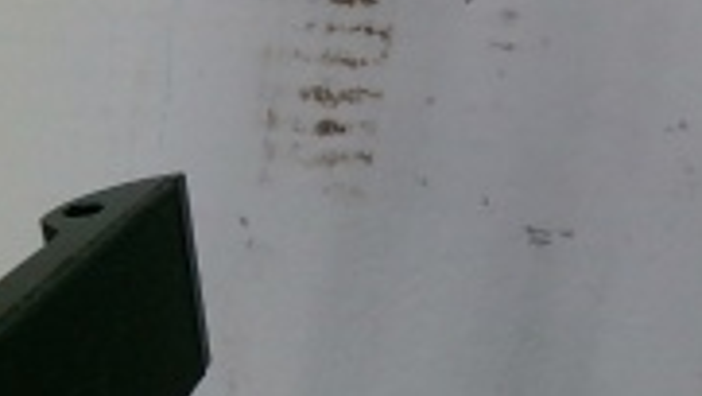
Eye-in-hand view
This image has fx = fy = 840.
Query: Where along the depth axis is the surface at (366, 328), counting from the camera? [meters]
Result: 0.296 m
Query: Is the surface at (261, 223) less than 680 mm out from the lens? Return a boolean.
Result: true
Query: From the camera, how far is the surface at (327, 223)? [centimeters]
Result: 29.9 cm
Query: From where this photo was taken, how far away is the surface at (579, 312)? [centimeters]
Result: 27.5 cm
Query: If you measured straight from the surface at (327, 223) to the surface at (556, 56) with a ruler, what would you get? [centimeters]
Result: 9.7 cm
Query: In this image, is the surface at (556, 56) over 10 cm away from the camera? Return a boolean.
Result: true
